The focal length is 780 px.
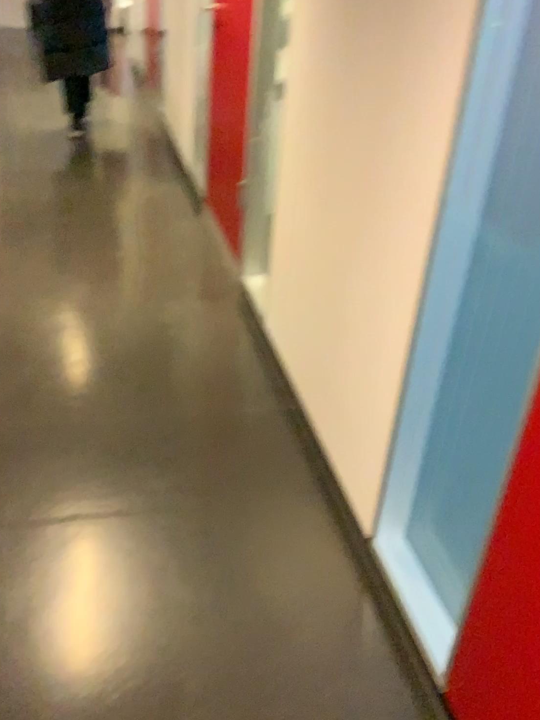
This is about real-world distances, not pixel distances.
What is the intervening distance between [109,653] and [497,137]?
1.39 metres

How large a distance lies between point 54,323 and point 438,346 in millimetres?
1892

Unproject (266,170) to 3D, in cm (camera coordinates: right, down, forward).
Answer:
(-1, -70, 295)

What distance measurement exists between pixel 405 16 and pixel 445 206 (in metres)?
0.44

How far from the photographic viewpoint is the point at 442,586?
1737 mm

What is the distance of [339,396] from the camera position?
2.19 meters

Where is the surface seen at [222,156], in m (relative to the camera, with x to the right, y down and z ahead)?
(-0.22, -0.95, 3.67)

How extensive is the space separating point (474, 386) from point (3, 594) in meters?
1.23

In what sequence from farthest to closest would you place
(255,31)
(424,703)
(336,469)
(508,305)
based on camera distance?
(255,31)
(336,469)
(424,703)
(508,305)

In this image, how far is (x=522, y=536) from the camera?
1.31 m

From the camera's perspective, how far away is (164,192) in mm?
4804

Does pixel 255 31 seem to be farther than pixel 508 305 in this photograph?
Yes

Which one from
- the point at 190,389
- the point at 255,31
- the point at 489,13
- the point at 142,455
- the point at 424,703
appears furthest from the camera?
the point at 255,31

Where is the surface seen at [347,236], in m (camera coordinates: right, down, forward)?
(0.21, -0.33, 2.10)

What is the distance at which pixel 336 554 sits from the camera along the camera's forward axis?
83.5 inches

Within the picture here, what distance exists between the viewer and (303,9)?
2.39 m

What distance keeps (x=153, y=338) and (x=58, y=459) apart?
854mm

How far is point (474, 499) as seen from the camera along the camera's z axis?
1635 mm

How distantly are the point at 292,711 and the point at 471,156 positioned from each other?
1.22 metres

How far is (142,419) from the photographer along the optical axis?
2615 mm

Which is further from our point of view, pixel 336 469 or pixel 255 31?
pixel 255 31

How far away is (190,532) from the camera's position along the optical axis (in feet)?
7.05

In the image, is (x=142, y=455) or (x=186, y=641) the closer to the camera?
(x=186, y=641)
